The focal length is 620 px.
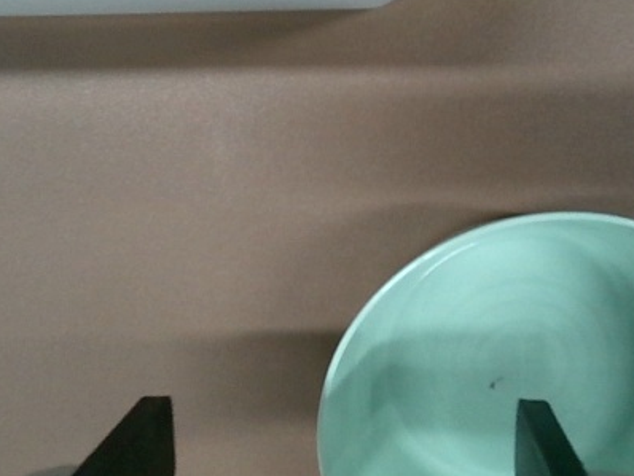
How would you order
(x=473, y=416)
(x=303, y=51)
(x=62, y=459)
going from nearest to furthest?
(x=303, y=51) < (x=473, y=416) < (x=62, y=459)

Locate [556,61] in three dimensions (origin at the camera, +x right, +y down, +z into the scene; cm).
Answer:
(6.8, -5.0, 16.7)

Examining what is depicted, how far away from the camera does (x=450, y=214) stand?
0.598ft

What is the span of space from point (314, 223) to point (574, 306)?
0.08 meters

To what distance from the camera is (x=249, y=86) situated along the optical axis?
0.18 metres

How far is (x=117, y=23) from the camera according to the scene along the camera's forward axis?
179mm

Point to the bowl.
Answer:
(561,398)

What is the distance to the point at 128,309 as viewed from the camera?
0.20 m

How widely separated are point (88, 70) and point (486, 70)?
0.12 m

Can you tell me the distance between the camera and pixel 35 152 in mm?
191

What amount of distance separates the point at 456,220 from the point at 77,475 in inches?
4.57

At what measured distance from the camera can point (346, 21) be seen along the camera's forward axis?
17.2 centimetres

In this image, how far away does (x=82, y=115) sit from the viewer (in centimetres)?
18.7

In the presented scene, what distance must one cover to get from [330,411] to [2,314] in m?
0.11

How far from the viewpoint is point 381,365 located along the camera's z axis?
0.20 meters

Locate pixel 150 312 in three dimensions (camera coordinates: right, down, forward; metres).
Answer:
(-0.051, 0.023, 0.201)

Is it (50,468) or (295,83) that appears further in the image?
(50,468)

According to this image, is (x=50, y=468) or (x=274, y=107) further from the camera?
(x=50, y=468)
